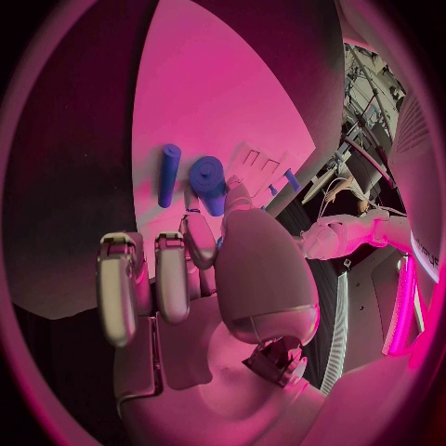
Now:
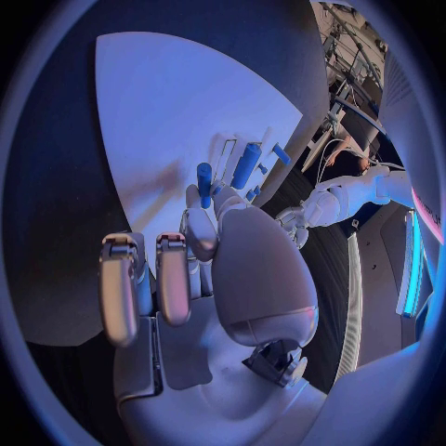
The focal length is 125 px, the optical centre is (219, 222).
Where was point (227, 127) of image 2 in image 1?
[253, 138]
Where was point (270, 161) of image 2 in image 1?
[280, 184]
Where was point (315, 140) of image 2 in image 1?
[319, 176]
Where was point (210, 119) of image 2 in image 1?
[241, 124]
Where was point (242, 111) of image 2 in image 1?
[269, 128]
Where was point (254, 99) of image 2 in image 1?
[281, 120]
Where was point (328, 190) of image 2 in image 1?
[329, 225]
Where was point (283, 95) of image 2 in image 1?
[305, 124]
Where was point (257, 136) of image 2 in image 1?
[276, 155]
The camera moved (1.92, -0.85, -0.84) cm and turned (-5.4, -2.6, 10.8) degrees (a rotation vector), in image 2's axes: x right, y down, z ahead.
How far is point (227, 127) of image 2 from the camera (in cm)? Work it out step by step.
Match in image 1: (253, 138)
Lens distortion: too large to triangulate
Depth by eye ≈ 12.8 cm
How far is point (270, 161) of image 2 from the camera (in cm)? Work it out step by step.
Match in image 1: (280, 184)
Lens distortion: too large to triangulate
Depth by eye ≈ 28.8 cm
